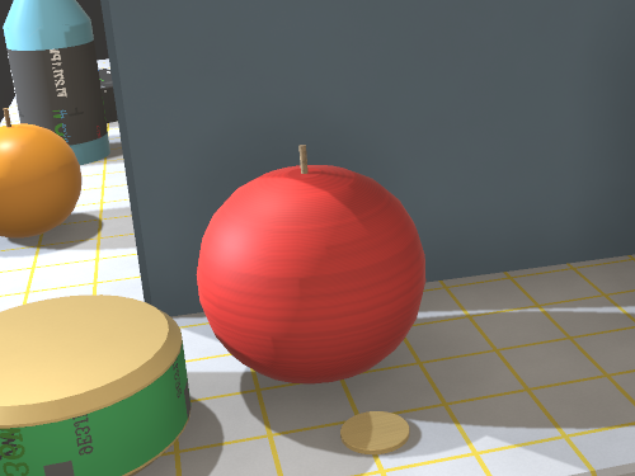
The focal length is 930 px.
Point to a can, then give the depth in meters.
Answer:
(53, 399), 0.280 meters

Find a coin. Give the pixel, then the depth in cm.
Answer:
[375,433], 30.9 cm

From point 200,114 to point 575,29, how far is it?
0.164 metres

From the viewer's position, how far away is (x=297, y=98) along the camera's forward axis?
1.258 ft

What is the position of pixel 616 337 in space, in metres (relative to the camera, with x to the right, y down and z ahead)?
(0.118, 0.039, 0.361)

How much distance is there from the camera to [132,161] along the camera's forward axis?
38.2 centimetres

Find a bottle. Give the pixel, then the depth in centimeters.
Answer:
(55, 60), 61.5 centimeters

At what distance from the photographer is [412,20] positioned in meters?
0.379

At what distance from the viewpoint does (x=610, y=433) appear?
301 mm

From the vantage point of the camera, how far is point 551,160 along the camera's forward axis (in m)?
0.411

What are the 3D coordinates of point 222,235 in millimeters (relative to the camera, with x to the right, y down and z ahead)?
(-32, -1, 320)

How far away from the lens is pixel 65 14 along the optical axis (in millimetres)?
614

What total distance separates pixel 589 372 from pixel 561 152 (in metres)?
0.114

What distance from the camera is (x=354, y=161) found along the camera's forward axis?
15.63 inches

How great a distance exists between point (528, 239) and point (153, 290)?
17.0cm

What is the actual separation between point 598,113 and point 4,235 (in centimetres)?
31.1

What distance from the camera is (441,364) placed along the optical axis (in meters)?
0.352
